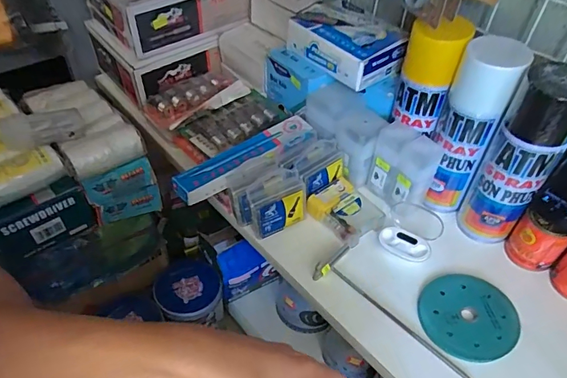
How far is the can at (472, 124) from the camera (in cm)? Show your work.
Endpoints: (511, 38), (426, 206)
Physical size ~ 21.6 cm
Size in the image = sqrt((511 - 426)**2 + (206 - 38)**2) = 188 px
Focal length ~ 430 px
Depth = focal length * physical size / size in the image = 430 * 21.6 / 188 = 49.4 cm
